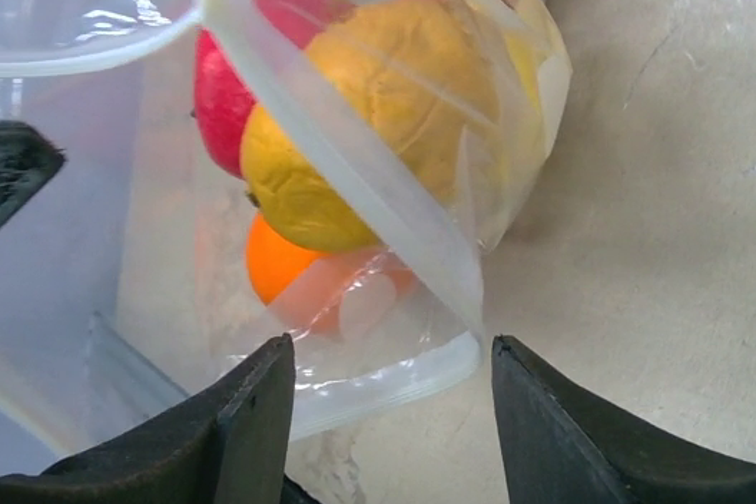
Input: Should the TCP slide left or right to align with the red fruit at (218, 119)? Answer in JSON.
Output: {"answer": "left"}
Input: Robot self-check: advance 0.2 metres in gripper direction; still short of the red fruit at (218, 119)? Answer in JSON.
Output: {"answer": false}
